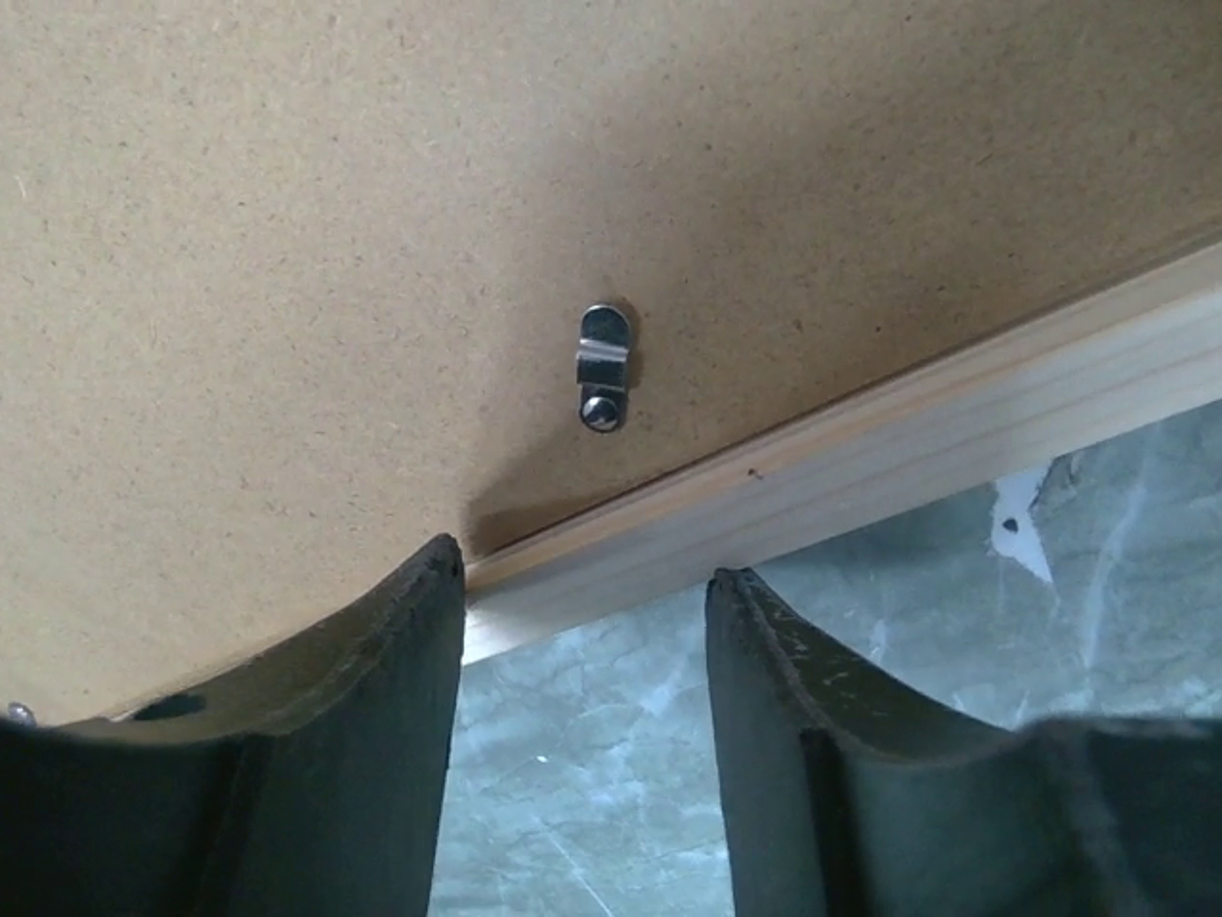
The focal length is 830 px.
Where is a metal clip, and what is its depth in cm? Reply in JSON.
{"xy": [604, 325], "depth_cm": 12.4}
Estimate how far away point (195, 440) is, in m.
0.158
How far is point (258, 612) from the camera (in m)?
0.184
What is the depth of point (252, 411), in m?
0.151
